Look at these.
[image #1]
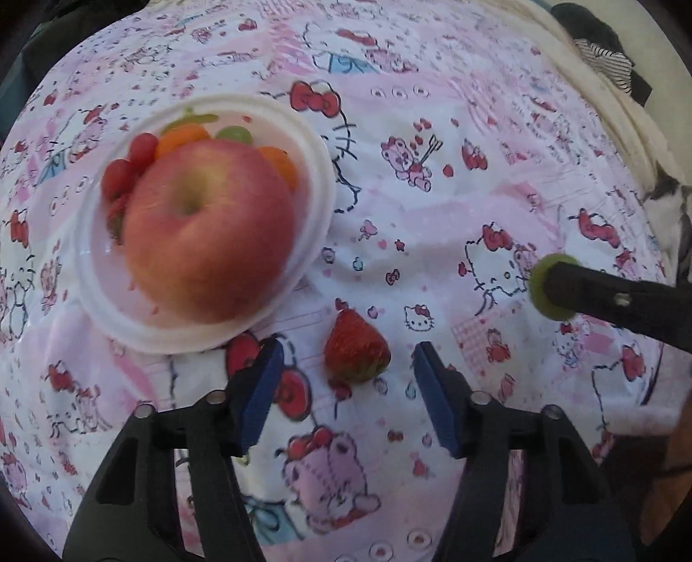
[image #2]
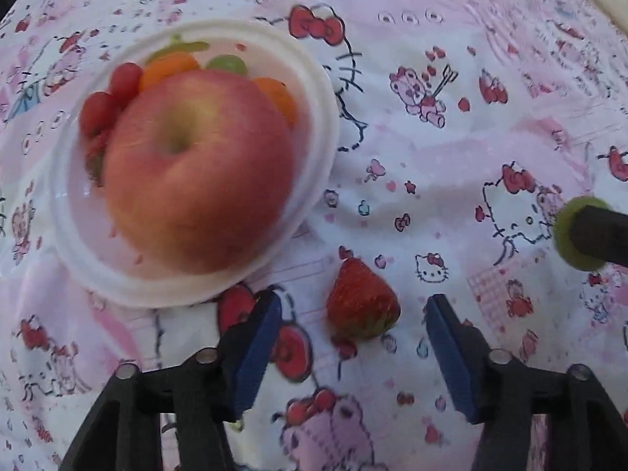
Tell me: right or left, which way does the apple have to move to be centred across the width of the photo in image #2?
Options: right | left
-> right
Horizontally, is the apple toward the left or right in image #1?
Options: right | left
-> left
